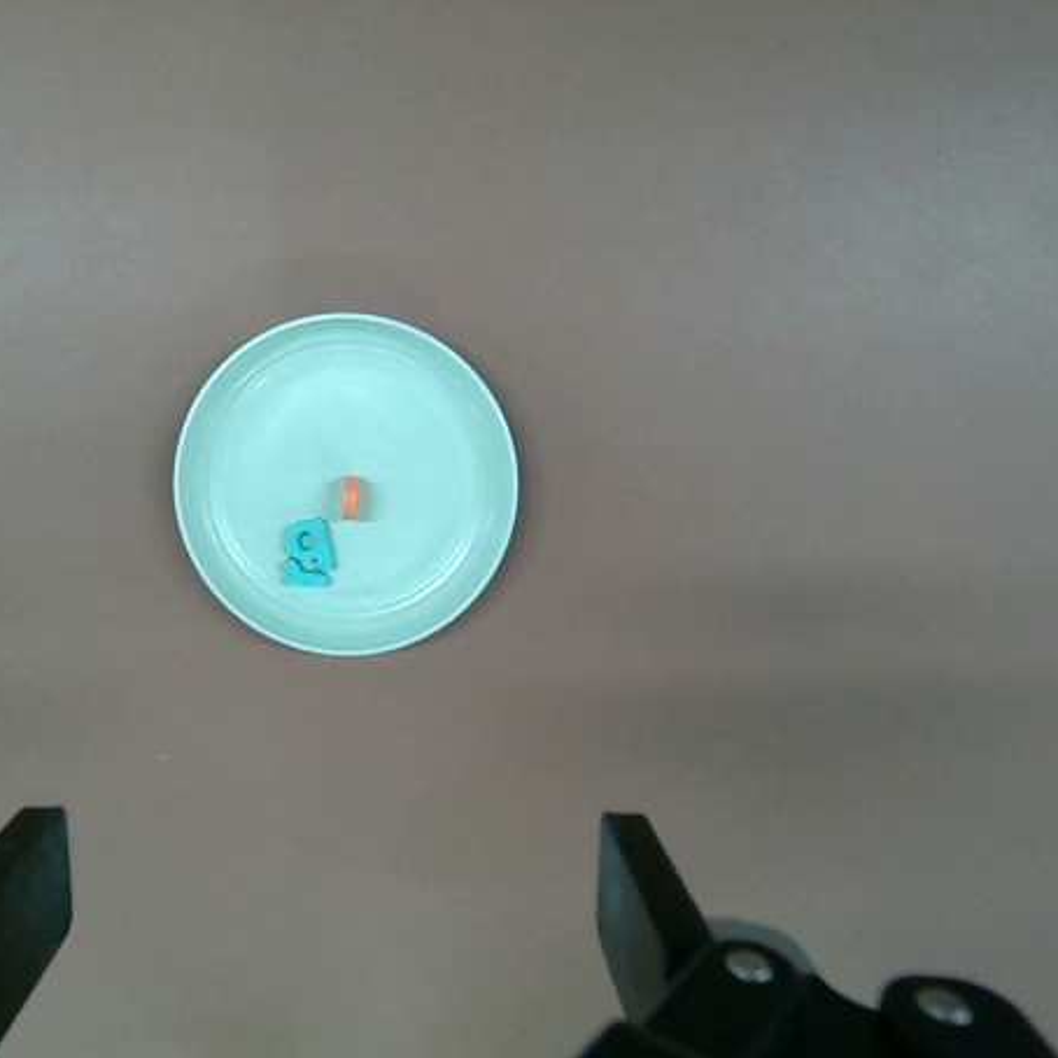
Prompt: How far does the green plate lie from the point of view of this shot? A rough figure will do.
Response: Maybe 53 centimeters.

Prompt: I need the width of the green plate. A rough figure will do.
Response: Around 20 centimeters, I'd say.

